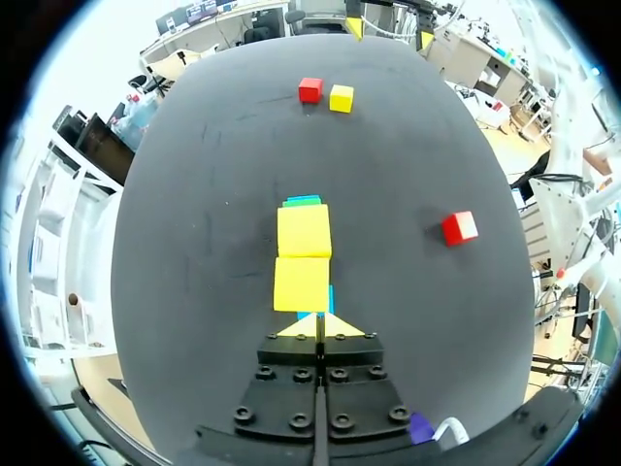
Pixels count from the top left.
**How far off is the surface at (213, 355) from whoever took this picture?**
around 0.174 m

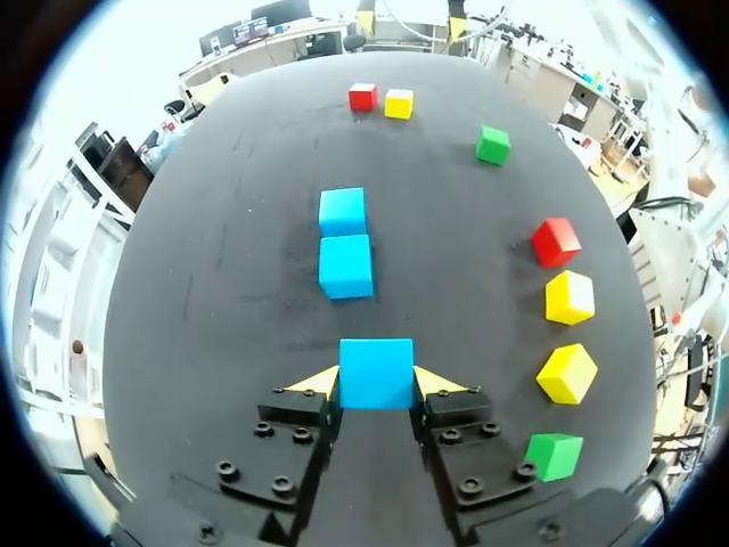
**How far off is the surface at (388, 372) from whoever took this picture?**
around 0.093 m

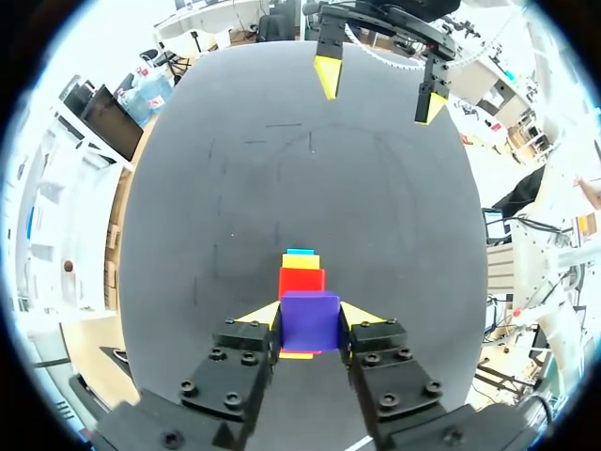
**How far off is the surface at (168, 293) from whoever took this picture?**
around 0.228 m

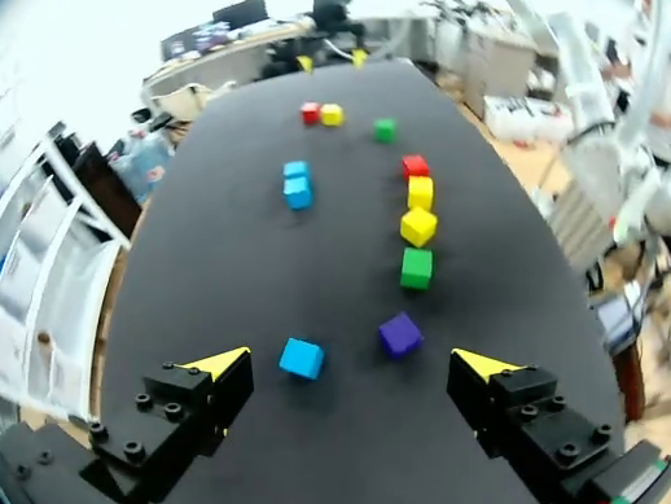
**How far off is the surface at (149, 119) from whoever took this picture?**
around 1.687 m

